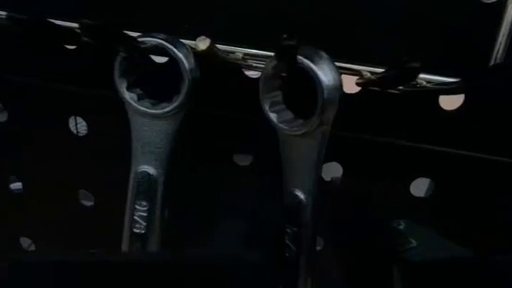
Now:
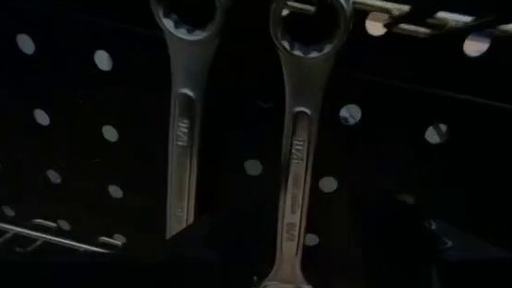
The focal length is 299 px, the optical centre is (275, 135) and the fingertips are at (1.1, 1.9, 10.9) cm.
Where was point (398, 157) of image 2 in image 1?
[385, 212]
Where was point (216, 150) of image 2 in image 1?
[186, 214]
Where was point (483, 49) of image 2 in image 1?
[459, 102]
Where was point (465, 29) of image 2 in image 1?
[436, 89]
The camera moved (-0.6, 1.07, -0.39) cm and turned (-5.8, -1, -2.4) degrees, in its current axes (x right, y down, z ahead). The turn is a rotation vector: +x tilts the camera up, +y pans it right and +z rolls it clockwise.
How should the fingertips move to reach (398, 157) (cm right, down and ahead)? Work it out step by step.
Same point in image 1: (385, 212)
Lens distortion: small
Without the rotation = (385, 212) rotated by (5.8, 1, 2.4) degrees = (386, 185)
Disparity in y = 185 − 157 = 28 px
Pixels from centre = 185 − 135 = 50 px
Depth = (focal length × move down − pixels from centre × move ahead) ÷ disparity = (299 × 1.07 − 50 × (-0.39)) ÷ 28 = (319.93 − (-19.5)) ÷ 28 = 339.43 ÷ 28 = 12.1 cm
Right of the camera = (x − centre x) × depth ÷ focal length = (398 − 275) × 12.1 ÷ 299 = 5.0 cm
Down from the camera = (y − centre y) × depth ÷ focal length = (157 − 135) × 12.1 ÷ 299 = 0.9 cm
From the fingertips = (right, down, depth) − fingertips = (5.0, 0.9, 12.1) − (1.1, 1.9, 10.9) = (3.9, -1.0, 1.2) cm
Between the fingers? maybe
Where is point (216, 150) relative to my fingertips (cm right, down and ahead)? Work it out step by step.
Same point in image 1: (186, 214)
Lens distortion: small
Without the rotation = (186, 214) rotated by (5.8, 1, 2.4) degrees = (191, 178)
Disparity in y = 178 − 150 = 28 px
Pixels from centre = 178 − 135 = 43 px
Depth = (focal length × move down − pixels from centre × move ahead) ÷ disparity = (299 × 1.07 − 43 × (-0.39)) ÷ 28 = (319.93 − (-16.77)) ÷ 28 = 336.7 ÷ 28 = 12.0 cm
Right of the camera = (x − centre x) × depth ÷ focal length = (216 − 275) × 12.0 ÷ 299 = -2.4 cm
Down from the camera = (y − centre y) × depth ÷ focal length = (150 − 135) × 12.0 ÷ 299 = 0.6 cm
From the fingertips = (right, down, depth) − fingertips = (-2.4, 0.6, 12.0) − (1.1, 1.9, 10.9) = (-3.5, -1.3, 1.1) cm
Between the fingers? maybe
